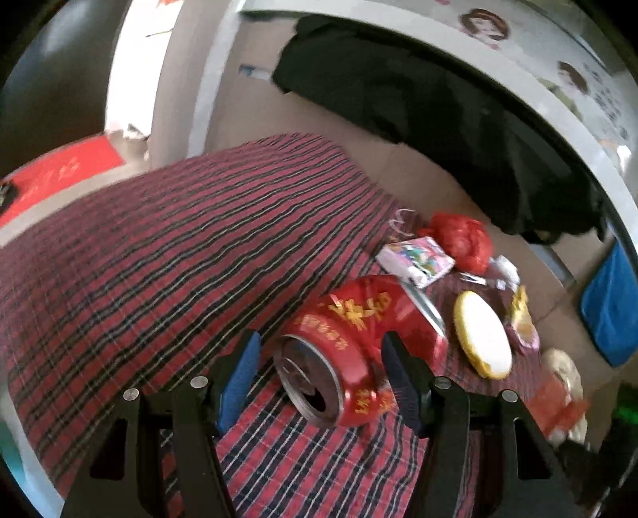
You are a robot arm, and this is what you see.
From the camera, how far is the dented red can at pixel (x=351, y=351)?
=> 105 millimeters
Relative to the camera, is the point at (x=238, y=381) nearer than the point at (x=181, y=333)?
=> yes
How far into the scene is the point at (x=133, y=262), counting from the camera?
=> 144 millimeters
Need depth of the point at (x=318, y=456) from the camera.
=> 108 millimeters
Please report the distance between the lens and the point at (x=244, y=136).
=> 518 millimeters
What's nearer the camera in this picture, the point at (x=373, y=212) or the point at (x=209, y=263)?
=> the point at (x=209, y=263)
